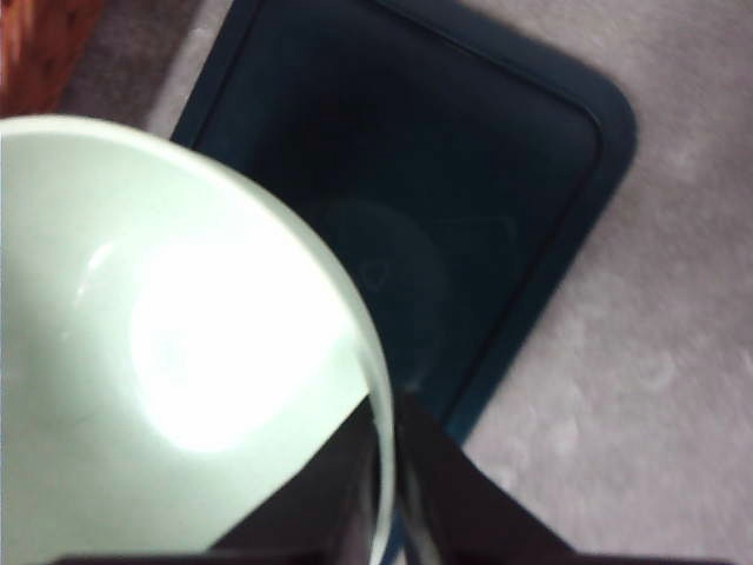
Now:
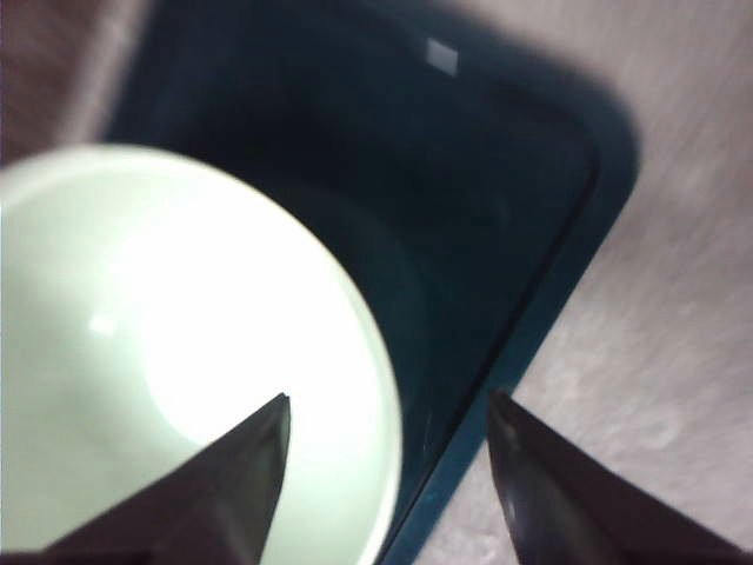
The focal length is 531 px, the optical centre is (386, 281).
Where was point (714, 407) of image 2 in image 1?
[704, 356]
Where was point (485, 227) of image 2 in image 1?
[503, 196]
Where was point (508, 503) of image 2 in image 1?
on the gripper
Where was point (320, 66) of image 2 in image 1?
[363, 57]
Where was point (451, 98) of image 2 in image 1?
[475, 84]
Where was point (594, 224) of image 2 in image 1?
[598, 192]
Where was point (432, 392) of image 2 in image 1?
[455, 340]
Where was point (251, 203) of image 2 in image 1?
moved
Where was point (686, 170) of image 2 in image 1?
[679, 146]
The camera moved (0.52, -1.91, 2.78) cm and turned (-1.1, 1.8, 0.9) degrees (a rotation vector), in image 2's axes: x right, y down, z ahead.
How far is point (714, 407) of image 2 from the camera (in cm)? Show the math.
Same point in image 1: (704, 356)
Lens distortion: small
With the camera's turn undone = (704, 356) rotated by (1.1, -1.8, -0.9) degrees = (682, 340)
Parallax in y = 340 - 407 = -67 px
Pixels from centre = 340 - 281 = 59 px
Depth = (focal length × move down - pixels from centre × move ahead) / parallax = (531 × (-1.91) - 59 × 2.78) / (-67) = (-1014.21 - 164.02) / (-67) = -1178.23 / (-67) = 17.6 cm
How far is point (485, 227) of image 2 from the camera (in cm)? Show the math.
Same point in image 1: (503, 196)
Lens distortion: small
With the camera's turn undone = (503, 196) rotated by (1.1, -1.8, -0.9) degrees = (485, 184)
Parallax in y = 184 - 227 = -43 px
Pixels from centre = 184 - 281 = -97 px
Depth = (focal length × move down - pixels from centre × move ahead) / parallax = (531 × (-1.91) - (-97) × 2.78) / (-43) = (-1014.21 - (-269.66)) / (-43) = -744.55 / (-43) = 17.3 cm
